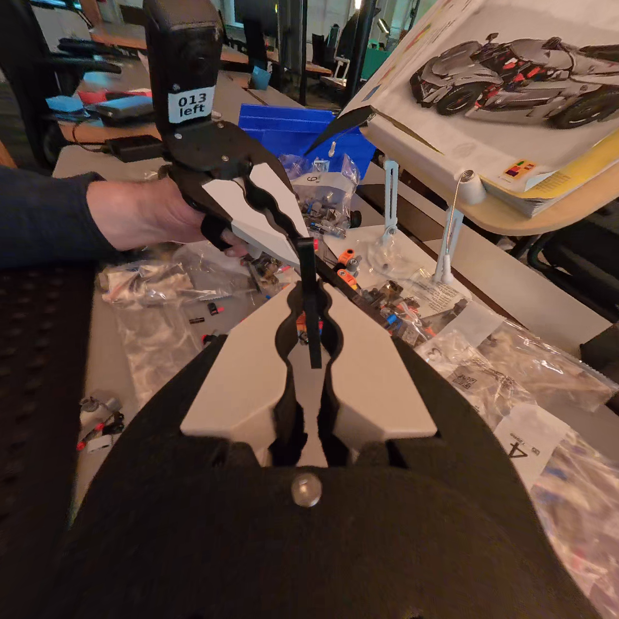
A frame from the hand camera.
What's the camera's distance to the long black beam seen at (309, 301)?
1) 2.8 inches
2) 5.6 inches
2

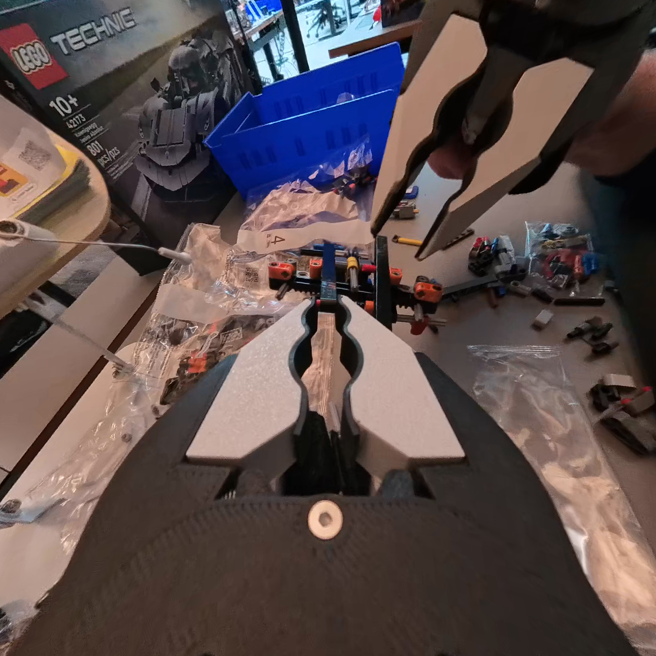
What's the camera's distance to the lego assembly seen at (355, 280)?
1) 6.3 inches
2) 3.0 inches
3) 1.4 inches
1

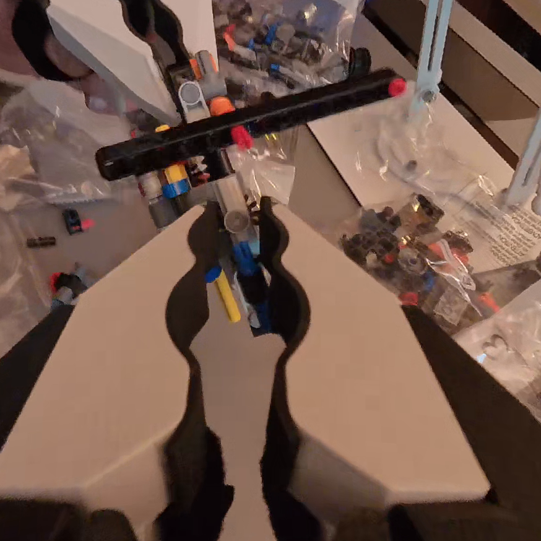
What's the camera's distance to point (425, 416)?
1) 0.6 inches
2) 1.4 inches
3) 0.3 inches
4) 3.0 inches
4

